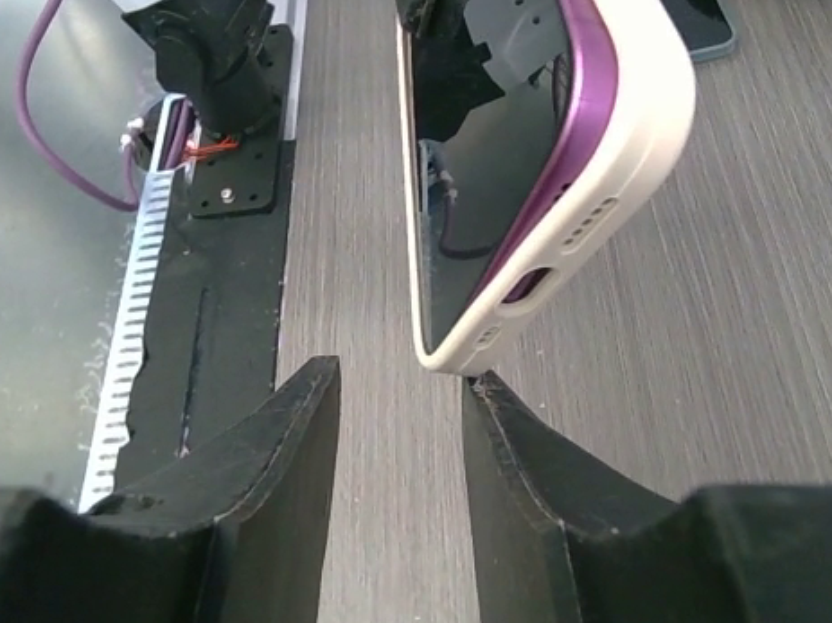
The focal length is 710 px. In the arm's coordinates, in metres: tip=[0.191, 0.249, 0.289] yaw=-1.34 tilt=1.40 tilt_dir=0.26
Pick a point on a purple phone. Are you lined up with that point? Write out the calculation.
Purple phone: pixel (513, 96)
Where the gripper would land, going straight down: (491, 575)
Gap right in the picture ≈ 0.029 m
Gap up in the picture ≈ 0.043 m
Picture right, in the arm's axes = (cos(yaw), sin(yaw)) = (cos(-1.34), sin(-1.34)) = (0.229, -0.973)
Picture up, in the arm's axes = (-sin(yaw), cos(yaw)) = (0.973, 0.229)
Move = gap right · picture right + gap up · picture up = 0.029 · (0.229, -0.973) + 0.043 · (0.973, 0.229) = (0.048, -0.018) m
Goal = tip + move = (0.191, 0.249) + (0.048, -0.018) = (0.239, 0.231) m
Length of the move = √(0.048² + (-0.018)²) = 0.051 m
Lined up (within 0.02 m)? 0.051 ≥ 0.02, so no
